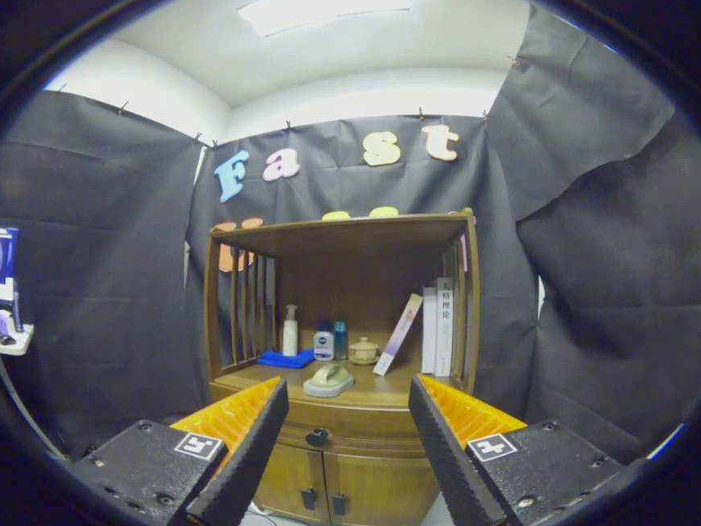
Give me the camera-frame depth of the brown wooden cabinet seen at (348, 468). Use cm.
35.2
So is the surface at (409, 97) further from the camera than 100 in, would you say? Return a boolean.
False
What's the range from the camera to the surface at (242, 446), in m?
0.069
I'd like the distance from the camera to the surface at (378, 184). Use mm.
1271
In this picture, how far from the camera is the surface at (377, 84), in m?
1.940
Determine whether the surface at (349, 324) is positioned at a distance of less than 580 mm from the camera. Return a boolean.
False
